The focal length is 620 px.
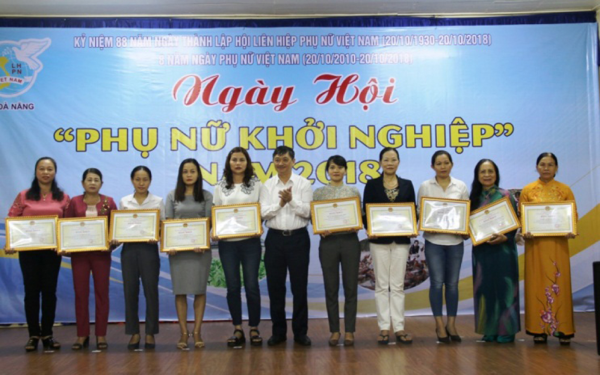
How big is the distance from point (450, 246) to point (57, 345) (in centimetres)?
305

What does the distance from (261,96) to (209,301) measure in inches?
84.9

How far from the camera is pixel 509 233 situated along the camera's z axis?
15.1 ft

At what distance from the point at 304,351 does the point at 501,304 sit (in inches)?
59.5

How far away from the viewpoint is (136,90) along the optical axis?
6375 millimetres

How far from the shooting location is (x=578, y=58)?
6.44 metres

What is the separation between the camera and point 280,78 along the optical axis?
6.40 metres

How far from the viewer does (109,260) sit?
477cm

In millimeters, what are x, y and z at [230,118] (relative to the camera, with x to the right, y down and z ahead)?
(-719, -714, 6367)

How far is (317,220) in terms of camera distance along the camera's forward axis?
4.48 metres

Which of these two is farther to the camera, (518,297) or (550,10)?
(550,10)

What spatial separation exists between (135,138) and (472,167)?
3479mm

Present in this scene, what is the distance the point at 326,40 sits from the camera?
21.1 feet

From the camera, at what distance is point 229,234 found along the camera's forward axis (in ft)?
14.8

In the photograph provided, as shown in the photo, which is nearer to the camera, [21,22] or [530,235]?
[530,235]

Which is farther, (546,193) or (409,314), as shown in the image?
(409,314)

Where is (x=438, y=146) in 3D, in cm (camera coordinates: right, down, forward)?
(142, -42, 634)

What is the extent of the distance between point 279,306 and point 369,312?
74.4 inches

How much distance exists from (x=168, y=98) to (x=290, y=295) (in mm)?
2383

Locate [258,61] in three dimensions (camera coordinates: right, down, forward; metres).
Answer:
(-0.43, -1.31, 6.41)

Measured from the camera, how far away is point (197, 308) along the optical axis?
15.3 ft
